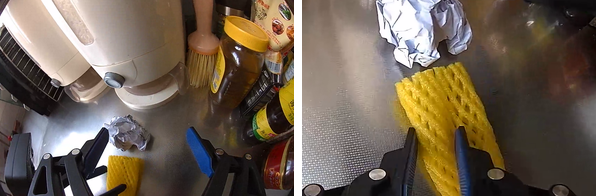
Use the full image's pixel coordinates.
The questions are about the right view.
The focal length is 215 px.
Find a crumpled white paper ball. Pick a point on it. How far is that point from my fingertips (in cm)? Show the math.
Where the fingertips would meet: at (436, 135), depth ≈ 13.1 cm
Crumpled white paper ball: at (423, 23), depth ≈ 10.9 cm
Ahead = object depth − fingertip depth = 10.9 − 13.1 = -2.2 cm
Right of the fingertips ≈ -0.7 cm
Down from the fingertips ≈ -6.4 cm
Total distance = √(ahead² + right² + down²) = √((-2.2)² + (-0.7)² + (-6.4)²) = 6.8 cm
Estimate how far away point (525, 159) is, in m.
0.14
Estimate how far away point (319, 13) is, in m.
0.14
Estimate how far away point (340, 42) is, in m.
0.14
